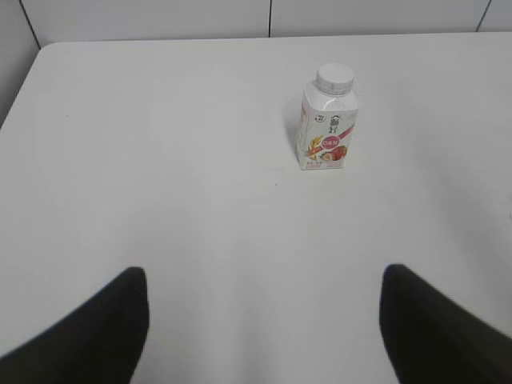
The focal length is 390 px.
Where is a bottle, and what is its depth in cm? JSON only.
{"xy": [326, 128], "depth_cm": 42.7}
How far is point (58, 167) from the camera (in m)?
0.475
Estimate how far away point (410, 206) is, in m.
0.446
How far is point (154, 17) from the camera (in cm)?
65.4
